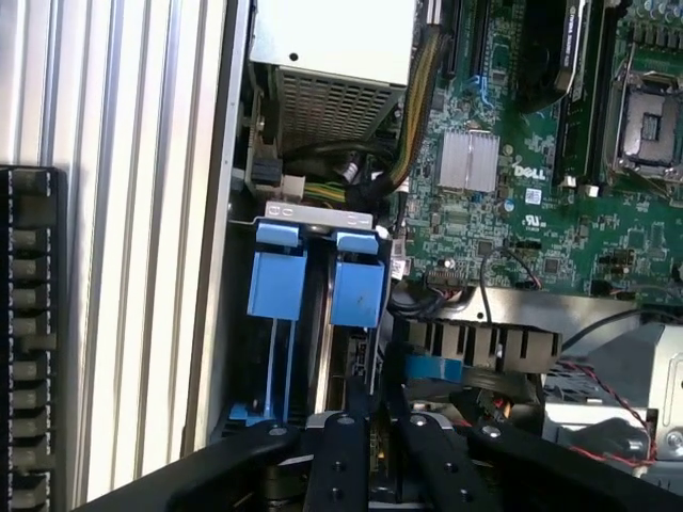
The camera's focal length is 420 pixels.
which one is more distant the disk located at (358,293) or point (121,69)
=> point (121,69)
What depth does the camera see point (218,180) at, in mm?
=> 156 mm
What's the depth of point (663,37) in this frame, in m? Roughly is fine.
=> 0.34 m
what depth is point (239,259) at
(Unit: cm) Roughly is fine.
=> 18 cm
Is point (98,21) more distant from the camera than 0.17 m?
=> yes
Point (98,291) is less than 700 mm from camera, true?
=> yes
